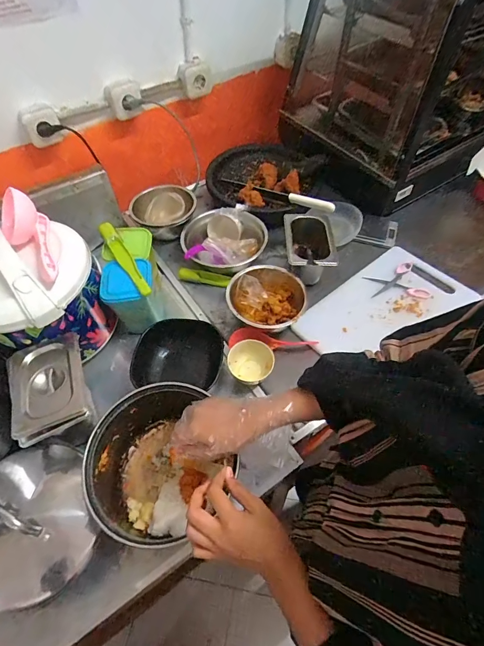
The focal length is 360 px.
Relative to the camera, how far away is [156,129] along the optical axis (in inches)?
42.02

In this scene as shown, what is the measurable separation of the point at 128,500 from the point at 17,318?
36.1cm

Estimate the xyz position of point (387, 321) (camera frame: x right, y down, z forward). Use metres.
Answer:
(0.335, -0.004, 0.826)

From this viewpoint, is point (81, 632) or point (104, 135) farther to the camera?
point (104, 135)

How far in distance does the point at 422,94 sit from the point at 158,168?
81.7cm

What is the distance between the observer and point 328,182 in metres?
1.10

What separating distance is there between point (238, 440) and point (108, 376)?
16.84 inches

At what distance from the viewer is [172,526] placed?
0.58 metres

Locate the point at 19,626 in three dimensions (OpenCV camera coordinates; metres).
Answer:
(-0.329, 0.450, 0.532)

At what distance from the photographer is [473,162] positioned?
3.597 ft

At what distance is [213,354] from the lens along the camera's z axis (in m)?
0.77

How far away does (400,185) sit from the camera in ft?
3.46

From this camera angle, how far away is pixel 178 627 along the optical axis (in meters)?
1.14

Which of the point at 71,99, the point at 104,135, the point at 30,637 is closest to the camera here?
the point at 30,637

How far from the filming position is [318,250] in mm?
946

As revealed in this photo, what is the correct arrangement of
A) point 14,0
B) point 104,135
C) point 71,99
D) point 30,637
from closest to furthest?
point 30,637 < point 14,0 < point 71,99 < point 104,135

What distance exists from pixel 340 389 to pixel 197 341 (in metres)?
0.36

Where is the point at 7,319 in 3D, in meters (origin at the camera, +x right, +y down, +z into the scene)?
(-0.388, -0.007, 0.594)

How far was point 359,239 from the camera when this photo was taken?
38.92 inches

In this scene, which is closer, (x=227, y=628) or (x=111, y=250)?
(x=111, y=250)

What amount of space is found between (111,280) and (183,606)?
3.618 ft

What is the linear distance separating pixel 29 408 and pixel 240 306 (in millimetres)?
453

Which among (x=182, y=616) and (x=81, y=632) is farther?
(x=182, y=616)
